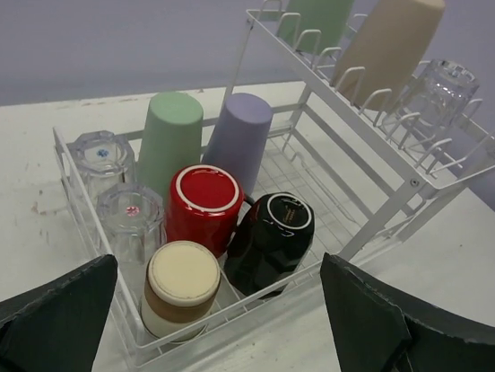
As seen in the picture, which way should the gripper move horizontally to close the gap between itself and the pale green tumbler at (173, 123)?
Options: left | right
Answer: left
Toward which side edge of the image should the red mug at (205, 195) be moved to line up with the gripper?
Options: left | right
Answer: right
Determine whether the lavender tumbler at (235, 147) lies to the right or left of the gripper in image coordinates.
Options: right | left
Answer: right
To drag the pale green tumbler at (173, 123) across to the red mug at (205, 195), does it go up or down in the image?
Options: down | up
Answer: down
